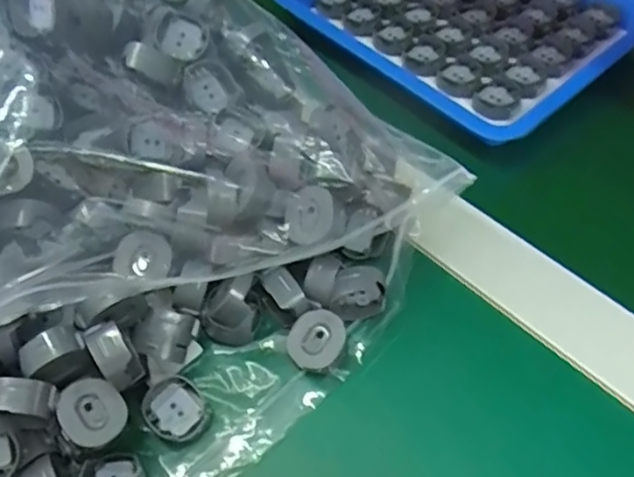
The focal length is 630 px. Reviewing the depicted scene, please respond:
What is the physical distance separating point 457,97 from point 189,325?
223 mm

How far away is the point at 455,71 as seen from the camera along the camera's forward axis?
0.407 meters

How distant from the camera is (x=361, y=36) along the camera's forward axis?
43.9 centimetres

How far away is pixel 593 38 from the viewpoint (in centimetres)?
41.3

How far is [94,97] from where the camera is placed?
325 millimetres

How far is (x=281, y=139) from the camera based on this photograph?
28.4cm

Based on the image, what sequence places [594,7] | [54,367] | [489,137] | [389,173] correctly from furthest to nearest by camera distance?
[594,7]
[489,137]
[389,173]
[54,367]

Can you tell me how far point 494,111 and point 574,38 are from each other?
0.084 m

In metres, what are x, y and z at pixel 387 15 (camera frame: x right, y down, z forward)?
(0.049, -0.155, 0.442)

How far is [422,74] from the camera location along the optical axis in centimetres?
41.4

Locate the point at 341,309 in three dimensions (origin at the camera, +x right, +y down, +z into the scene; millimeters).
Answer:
(12, 34, 309)

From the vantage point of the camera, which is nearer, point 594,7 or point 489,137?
point 489,137

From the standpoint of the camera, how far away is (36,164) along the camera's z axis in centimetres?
28.2

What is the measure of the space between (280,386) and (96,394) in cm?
8.0

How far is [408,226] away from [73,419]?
6.71 inches

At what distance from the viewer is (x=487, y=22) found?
0.431 metres

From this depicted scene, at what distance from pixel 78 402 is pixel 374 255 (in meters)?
0.154

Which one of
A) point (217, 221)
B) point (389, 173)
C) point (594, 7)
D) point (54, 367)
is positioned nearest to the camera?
point (54, 367)

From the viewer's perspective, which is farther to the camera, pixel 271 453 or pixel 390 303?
pixel 390 303

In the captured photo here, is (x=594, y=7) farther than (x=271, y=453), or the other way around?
(x=594, y=7)

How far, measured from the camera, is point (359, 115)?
312mm

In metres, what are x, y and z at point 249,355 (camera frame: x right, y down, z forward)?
(-0.033, 0.056, 0.305)
